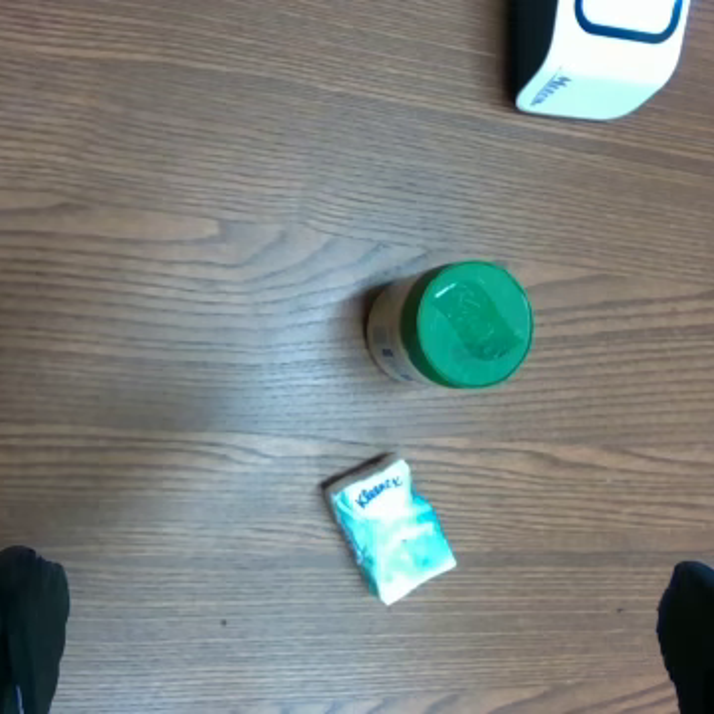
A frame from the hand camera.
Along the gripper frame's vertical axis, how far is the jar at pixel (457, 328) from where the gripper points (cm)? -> 5.6 centimeters down
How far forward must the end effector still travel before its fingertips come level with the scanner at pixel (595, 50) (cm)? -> ~34.3 centimeters
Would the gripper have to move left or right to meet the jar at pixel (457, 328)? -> Right
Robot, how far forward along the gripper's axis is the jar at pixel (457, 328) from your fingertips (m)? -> ~0.225 meters
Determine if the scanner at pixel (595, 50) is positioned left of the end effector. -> No
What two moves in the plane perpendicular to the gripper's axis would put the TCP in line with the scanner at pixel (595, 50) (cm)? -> 14.0 centimeters to the right, 6.9 centimeters up
